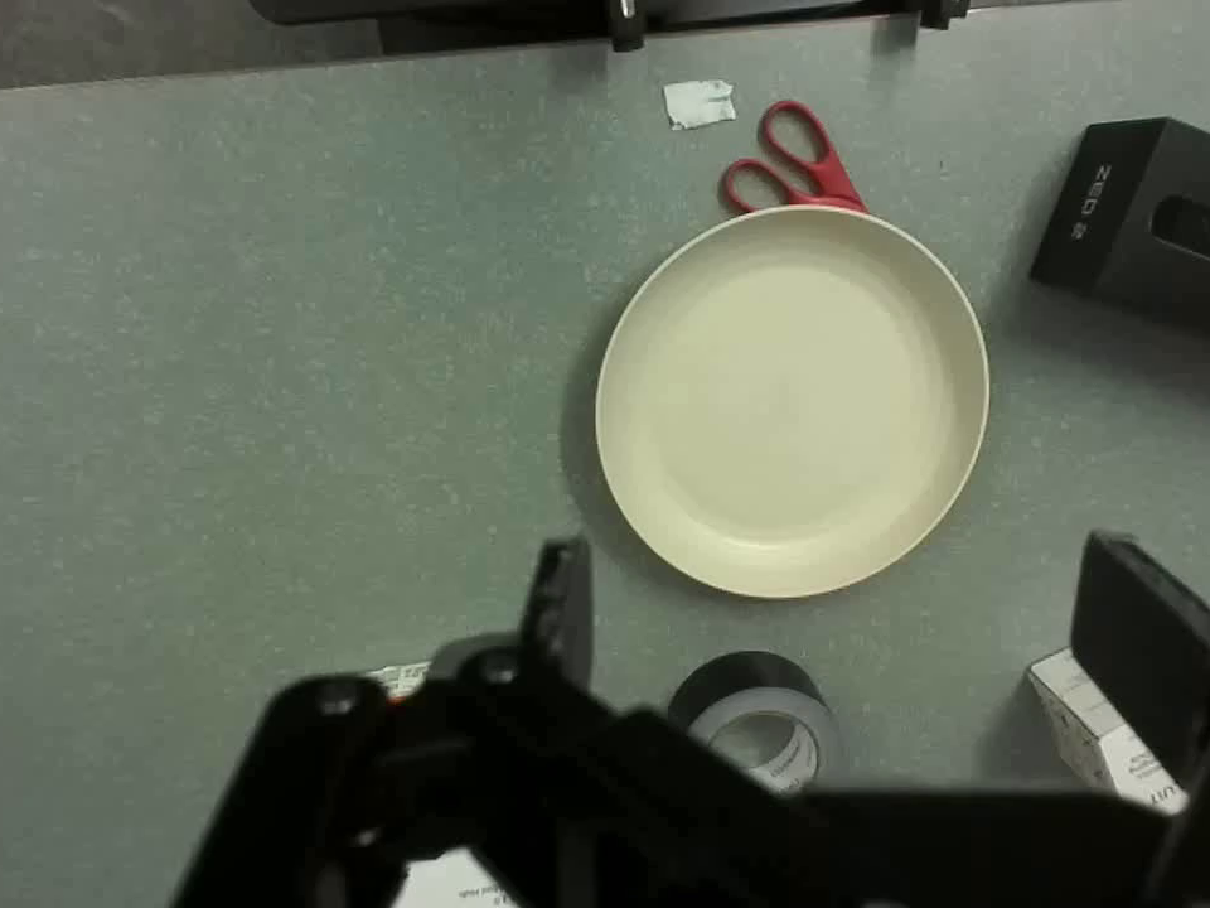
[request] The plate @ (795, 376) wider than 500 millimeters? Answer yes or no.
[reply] No.
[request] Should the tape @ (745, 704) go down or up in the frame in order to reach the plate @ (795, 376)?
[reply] Up.
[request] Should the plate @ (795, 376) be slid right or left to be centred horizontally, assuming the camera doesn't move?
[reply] Left.
